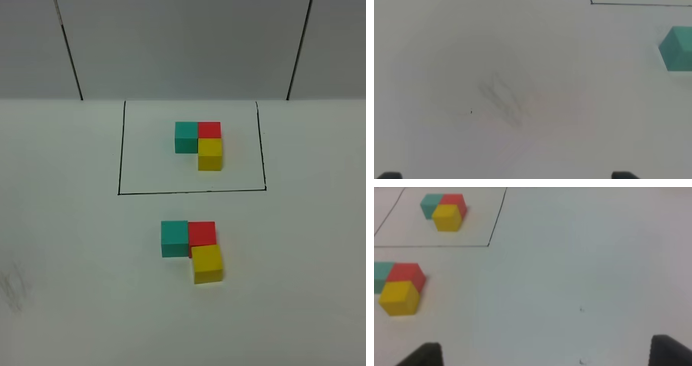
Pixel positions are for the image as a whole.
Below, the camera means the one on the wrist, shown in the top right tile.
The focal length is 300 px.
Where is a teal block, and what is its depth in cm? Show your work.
Position in the image: (679, 49)
Edges: (675, 26), (675, 71)
Apparent size = 71 - 26 = 45 px
Physical size ≈ 5.9 cm
Depth = focal length * physical size / apparent size = 300 * 5.9 / 45 = 39.3 cm
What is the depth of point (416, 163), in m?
0.318
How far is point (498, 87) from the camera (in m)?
0.379
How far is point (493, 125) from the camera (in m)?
0.349
